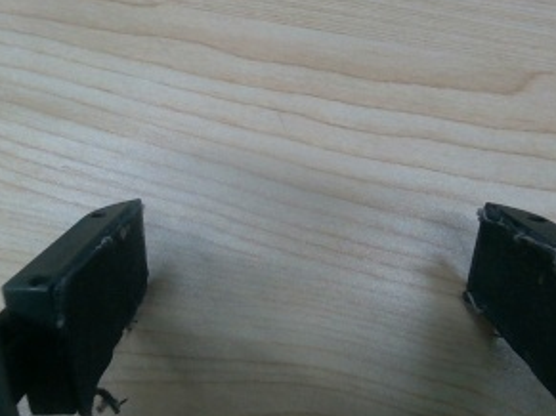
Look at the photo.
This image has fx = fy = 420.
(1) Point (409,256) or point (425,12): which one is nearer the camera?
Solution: I'd say point (409,256).
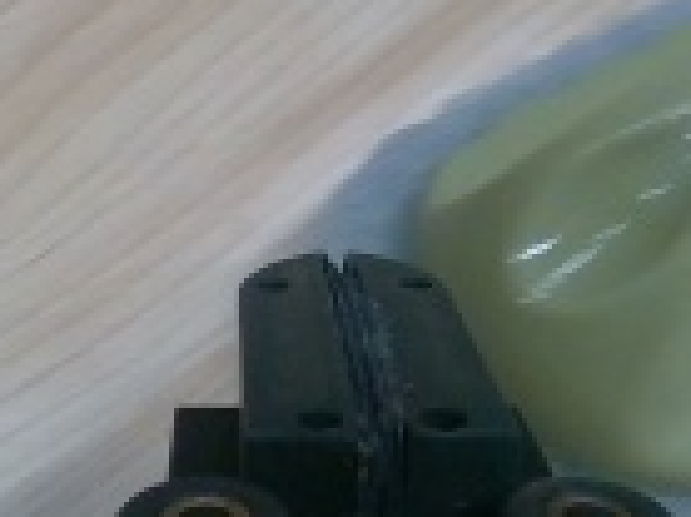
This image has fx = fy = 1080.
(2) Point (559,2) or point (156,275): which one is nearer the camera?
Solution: I'd say point (156,275).
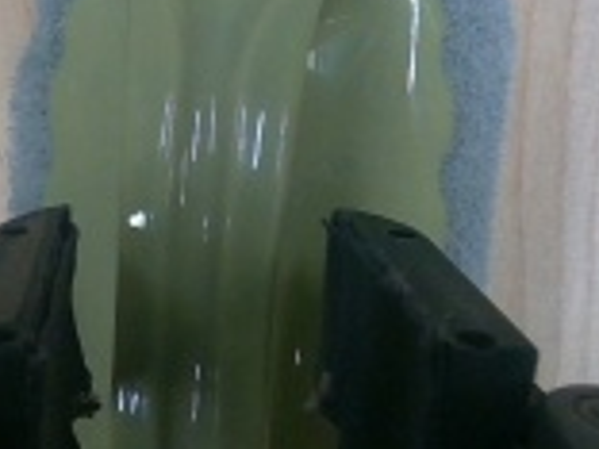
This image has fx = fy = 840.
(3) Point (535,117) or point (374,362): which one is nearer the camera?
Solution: I'd say point (374,362).
